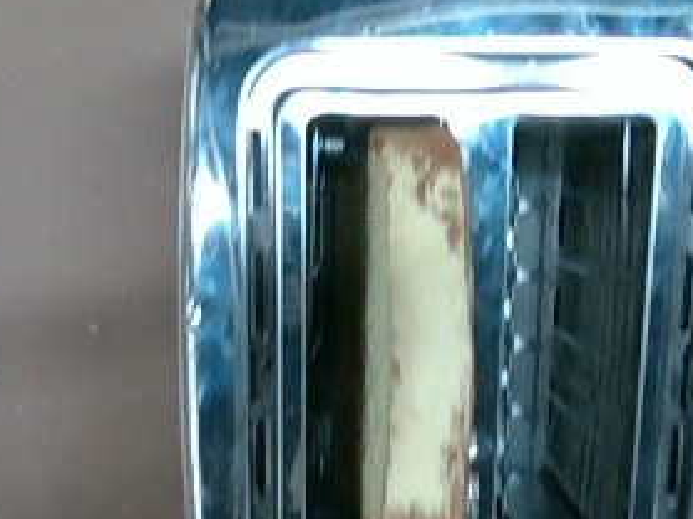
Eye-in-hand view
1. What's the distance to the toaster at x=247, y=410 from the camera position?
~254 mm
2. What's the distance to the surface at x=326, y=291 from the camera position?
~265 mm
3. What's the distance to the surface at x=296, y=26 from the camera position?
~244 mm
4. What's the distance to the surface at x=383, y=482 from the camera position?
~217 mm
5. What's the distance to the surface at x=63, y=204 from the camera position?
~430 mm
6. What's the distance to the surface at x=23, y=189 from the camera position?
~429 mm
